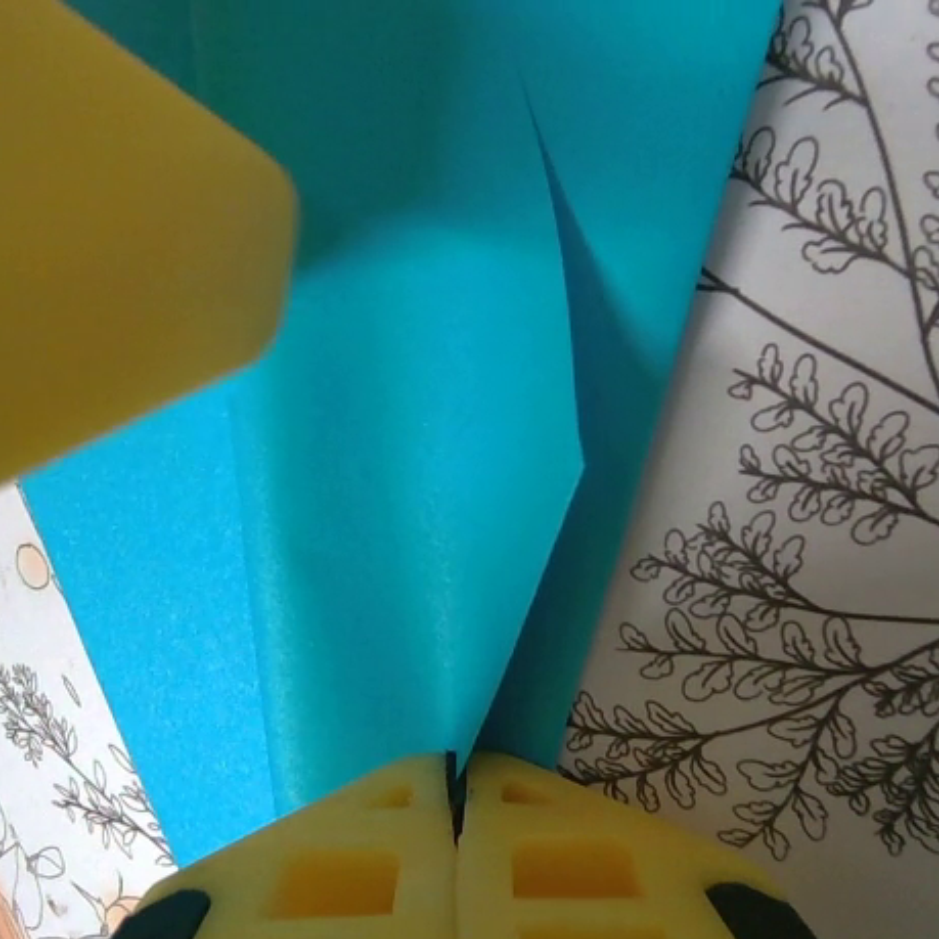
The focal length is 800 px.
Operator: How far ahead of your fingertips is the paper at (420, 410), counting only the way the gripper faces (millimetres)?
Robot: 14
Operator: My camera shows the paper at (420, 410); should I move up or down in this frame to point straight at it?
Robot: up
Operator: By how much, and which way, is the paper at (420, 410) off to the side of the gripper (millimetres)?
Robot: left by 4
